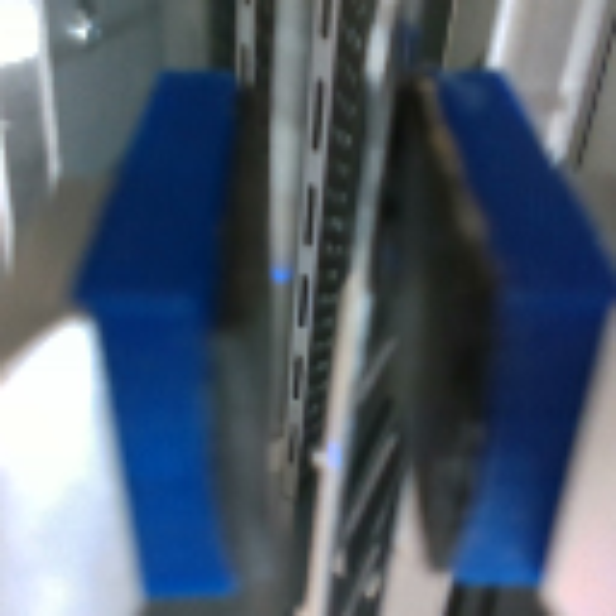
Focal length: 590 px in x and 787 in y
In the real scene, the point at (324, 64) and the point at (247, 40) are separated by 2.7 centimetres, point to point.
Seen from the camera, the point at (247, 40) lies at a depth of 19.5 centimetres.
The distance between the camera and the point at (324, 64) comes out to 18.9 centimetres.
